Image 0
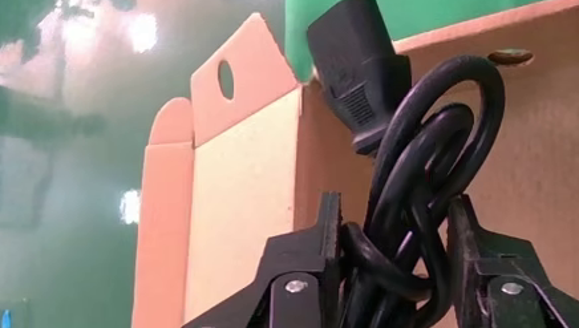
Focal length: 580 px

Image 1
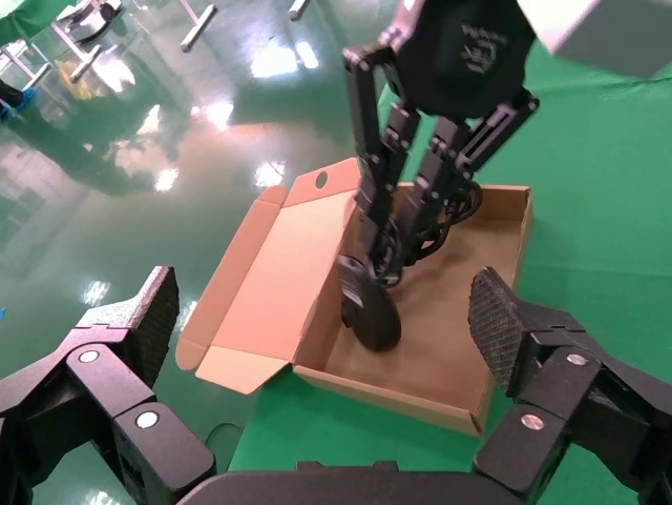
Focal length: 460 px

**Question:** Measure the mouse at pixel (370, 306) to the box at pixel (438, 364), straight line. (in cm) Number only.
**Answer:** 9.0

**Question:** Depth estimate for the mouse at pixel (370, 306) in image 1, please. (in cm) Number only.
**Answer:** 43.3

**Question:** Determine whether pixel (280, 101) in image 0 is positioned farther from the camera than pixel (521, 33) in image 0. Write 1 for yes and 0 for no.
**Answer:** 1

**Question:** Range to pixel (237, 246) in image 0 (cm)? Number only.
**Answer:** 34.2

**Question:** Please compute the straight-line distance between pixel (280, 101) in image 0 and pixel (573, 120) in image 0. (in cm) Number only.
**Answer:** 14.5

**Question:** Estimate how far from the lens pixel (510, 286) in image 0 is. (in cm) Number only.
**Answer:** 11.6

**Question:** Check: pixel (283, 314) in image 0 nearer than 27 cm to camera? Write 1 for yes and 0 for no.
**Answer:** 1

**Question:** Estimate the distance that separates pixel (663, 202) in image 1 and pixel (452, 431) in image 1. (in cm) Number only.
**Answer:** 29.5

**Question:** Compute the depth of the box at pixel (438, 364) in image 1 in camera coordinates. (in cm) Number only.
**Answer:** 45.1

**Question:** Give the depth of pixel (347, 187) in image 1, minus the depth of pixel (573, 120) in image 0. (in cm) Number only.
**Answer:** 38.1

